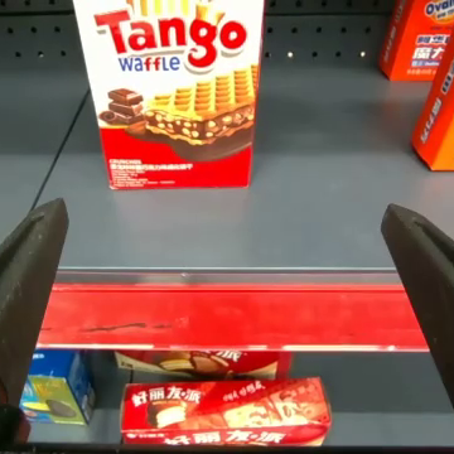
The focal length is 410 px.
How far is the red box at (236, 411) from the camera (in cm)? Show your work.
Physical size ≈ 25.3 cm
Edge pixels: (121, 411), (329, 411)
Size in the image = 329 − 121 = 208 px
Distance = focal length × physical size / size in the image = 410 × 25.3 / 208 = 49.9 cm
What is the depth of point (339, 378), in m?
0.61
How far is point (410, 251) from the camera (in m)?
0.11
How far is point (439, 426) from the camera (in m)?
0.57
